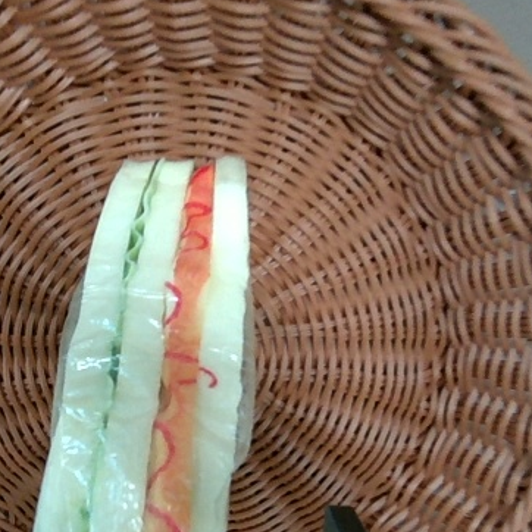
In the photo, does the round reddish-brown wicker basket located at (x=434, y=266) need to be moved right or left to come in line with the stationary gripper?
left
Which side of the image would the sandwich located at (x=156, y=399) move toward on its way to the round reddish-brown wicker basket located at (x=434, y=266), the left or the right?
right
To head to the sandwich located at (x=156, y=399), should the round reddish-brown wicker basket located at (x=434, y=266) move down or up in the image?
down
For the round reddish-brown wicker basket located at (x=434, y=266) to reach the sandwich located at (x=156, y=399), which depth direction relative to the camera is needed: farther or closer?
closer
